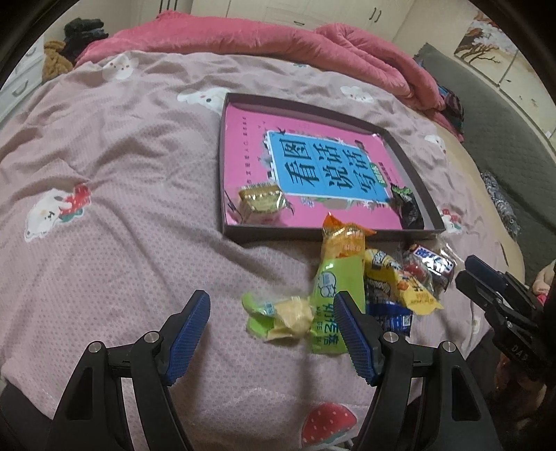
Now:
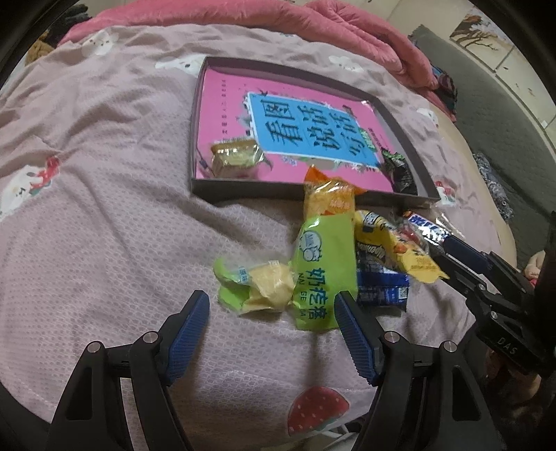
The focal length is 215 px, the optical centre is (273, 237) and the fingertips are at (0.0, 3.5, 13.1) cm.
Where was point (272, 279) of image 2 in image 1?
[294, 312]
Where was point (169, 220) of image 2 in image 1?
[203, 258]
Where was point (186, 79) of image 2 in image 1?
[209, 116]
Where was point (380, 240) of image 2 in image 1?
[386, 277]
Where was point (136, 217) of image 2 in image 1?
[173, 254]
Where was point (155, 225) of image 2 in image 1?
[190, 262]
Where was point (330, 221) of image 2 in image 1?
[344, 263]
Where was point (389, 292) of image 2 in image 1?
[394, 320]
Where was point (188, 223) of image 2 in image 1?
[220, 262]
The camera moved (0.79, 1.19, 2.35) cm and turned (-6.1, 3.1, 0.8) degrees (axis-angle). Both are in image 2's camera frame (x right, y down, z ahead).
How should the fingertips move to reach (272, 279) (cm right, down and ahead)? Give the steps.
In image 1: (294, 312)
Lens distortion: too large to triangulate
Depth by eye: about 12.3 cm
Right of the camera = (x - centre x) * depth / focal length = (272 - 273) * 12.3 / 215 = -0.1 cm
Down from the camera = (y - centre y) * depth / focal length = (279 - 237) * 12.3 / 215 = 2.4 cm
From the fingertips = (right, down, depth) - fingertips = (-0.1, 2.4, 12.3) - (0.0, 3.5, 13.1) = (-0.1, -1.1, -0.8) cm
Would closing now pinch that exact spot? maybe
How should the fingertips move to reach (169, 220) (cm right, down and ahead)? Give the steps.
In image 1: (203, 258)
Lens distortion: too large to triangulate
Depth by eye: about 13.0 cm
Right of the camera: about -6.9 cm
Down from the camera: about -1.2 cm
From the fingertips = (right, down, depth) - fingertips = (-6.9, -1.2, 13.0) - (0.0, 3.5, 13.1) = (-6.9, -4.7, -0.1) cm
Would closing now pinch that exact spot? no
